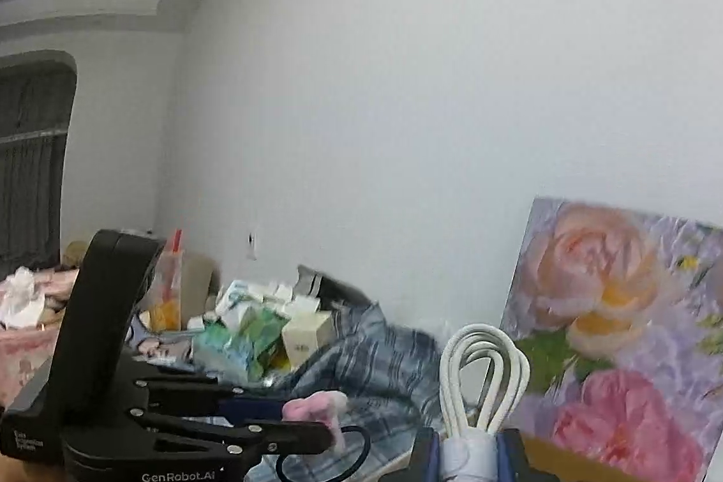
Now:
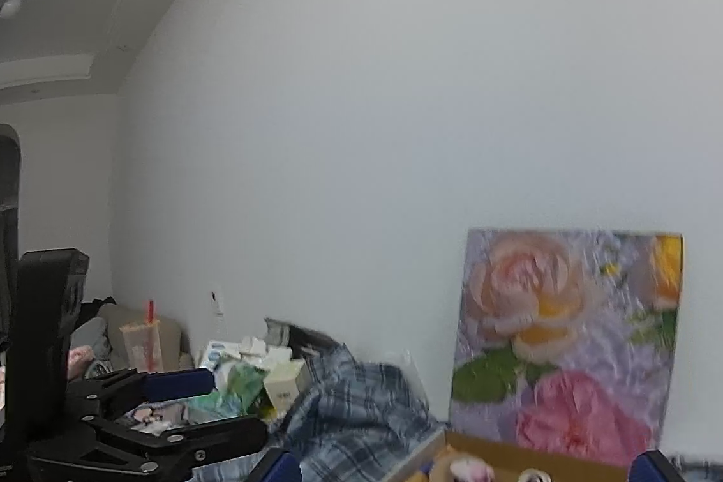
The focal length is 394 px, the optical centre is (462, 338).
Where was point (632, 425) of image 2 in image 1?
[685, 444]
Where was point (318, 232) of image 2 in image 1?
[368, 182]
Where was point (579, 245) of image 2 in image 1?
[657, 230]
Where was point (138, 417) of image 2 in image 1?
[143, 348]
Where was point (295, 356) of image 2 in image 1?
[322, 308]
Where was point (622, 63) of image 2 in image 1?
[721, 47]
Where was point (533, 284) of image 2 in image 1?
[600, 266]
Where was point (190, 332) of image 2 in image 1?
[221, 273]
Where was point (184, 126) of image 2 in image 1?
[246, 66]
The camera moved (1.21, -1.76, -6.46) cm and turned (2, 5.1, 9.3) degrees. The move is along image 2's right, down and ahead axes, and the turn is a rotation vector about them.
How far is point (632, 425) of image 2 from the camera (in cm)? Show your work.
In image 1: (685, 444)
Lens distortion: too large to triangulate
Depth ~ 43.2 cm
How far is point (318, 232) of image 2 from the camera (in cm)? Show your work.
In image 1: (368, 182)
Lens distortion: too large to triangulate
Depth ~ 72.4 cm
